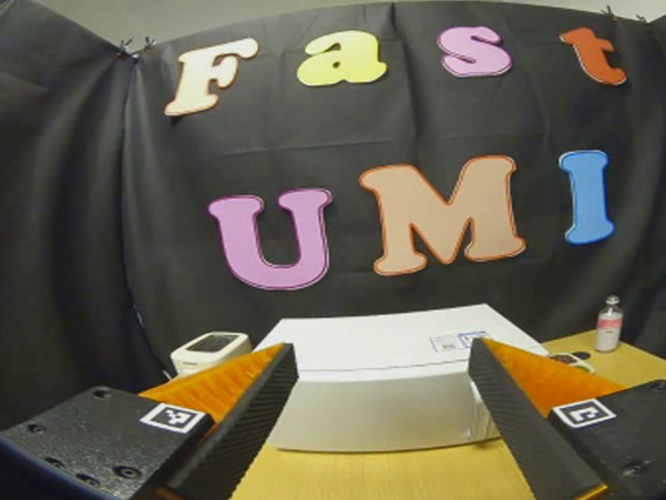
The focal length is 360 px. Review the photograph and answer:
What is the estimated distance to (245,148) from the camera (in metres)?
0.751

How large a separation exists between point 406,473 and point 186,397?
0.392m

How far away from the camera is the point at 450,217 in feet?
2.336

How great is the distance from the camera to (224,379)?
0.109 metres

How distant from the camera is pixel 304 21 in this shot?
0.704 meters

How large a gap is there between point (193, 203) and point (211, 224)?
0.239 ft

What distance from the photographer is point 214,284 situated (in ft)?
2.617

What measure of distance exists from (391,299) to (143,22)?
1.897 metres

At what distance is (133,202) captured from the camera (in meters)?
0.797

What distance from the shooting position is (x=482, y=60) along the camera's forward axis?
0.664m

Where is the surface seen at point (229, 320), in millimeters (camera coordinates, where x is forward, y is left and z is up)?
(805, 246, -194)

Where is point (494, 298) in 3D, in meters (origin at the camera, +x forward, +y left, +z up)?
(0.723, -0.355, -0.131)

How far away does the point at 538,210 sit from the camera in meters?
0.686

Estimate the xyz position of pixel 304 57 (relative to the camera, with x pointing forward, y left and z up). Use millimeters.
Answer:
(712, 81, 505)

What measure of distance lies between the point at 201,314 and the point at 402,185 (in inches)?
22.94

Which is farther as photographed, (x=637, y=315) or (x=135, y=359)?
(x=135, y=359)

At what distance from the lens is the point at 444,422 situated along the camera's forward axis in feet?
1.238

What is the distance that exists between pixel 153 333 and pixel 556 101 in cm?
121.8

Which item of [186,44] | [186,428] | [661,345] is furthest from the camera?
[186,44]

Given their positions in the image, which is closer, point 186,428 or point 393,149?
point 186,428

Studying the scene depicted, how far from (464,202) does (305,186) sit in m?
0.344

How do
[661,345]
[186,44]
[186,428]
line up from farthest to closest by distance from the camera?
1. [186,44]
2. [661,345]
3. [186,428]
